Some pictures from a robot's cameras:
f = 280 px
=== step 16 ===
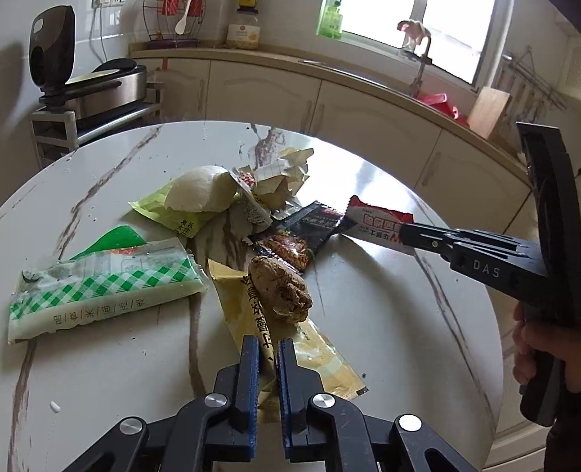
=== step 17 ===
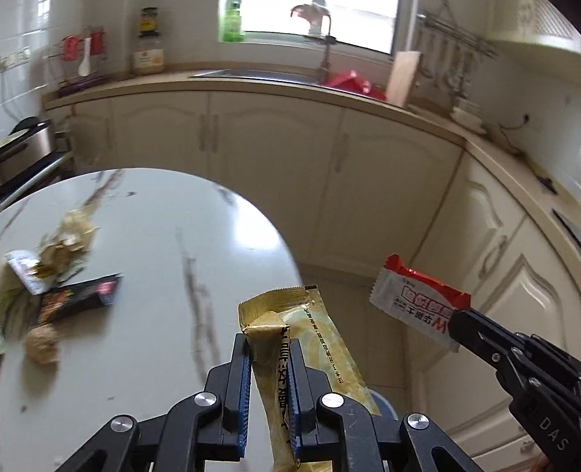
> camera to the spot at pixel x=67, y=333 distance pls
6.9 inches.
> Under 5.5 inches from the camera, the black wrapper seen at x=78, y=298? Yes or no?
No.
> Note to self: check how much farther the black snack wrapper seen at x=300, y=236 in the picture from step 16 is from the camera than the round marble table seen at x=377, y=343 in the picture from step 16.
1.8 inches.
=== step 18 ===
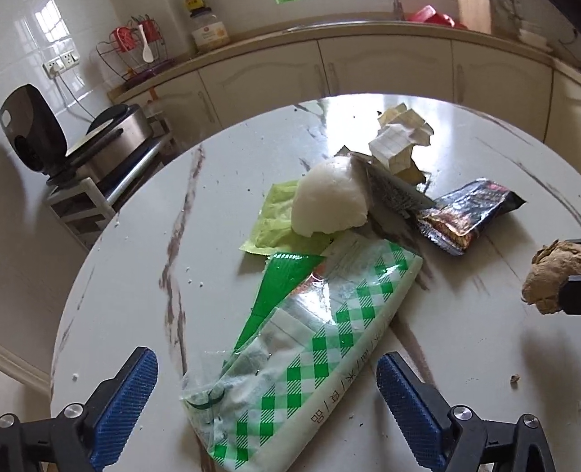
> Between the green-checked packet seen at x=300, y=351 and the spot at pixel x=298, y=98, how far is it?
35.3 inches.
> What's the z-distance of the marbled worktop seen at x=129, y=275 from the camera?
8.1 inches.
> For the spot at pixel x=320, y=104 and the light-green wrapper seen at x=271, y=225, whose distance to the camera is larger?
The spot at pixel x=320, y=104.
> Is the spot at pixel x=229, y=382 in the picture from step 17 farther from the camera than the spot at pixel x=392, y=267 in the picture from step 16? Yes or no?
No.
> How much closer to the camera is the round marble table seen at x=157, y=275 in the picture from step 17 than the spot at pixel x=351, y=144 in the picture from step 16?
26.1 inches.
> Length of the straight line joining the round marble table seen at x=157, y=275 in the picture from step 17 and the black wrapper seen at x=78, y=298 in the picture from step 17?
3.2 inches.
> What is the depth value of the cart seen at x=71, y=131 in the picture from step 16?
21.6 inches.
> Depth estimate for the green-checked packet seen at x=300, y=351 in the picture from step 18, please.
4.2 inches.
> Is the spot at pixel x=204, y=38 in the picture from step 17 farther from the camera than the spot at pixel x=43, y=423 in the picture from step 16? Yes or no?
Yes.
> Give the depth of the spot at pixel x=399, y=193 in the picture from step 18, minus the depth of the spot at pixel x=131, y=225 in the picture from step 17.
-5.3 inches.
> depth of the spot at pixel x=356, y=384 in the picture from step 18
4.4 inches.
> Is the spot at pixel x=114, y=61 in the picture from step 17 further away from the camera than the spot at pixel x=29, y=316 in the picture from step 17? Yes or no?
Yes.
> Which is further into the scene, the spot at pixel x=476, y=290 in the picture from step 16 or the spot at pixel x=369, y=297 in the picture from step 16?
The spot at pixel x=476, y=290 in the picture from step 16.
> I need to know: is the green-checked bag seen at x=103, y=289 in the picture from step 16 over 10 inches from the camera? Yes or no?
No.
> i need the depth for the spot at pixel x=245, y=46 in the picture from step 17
43.6 inches.
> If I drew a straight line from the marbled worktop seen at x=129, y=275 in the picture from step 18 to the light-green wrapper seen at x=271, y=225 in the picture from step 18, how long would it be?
5.0 inches.
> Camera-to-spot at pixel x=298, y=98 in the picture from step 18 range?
33.5 inches.
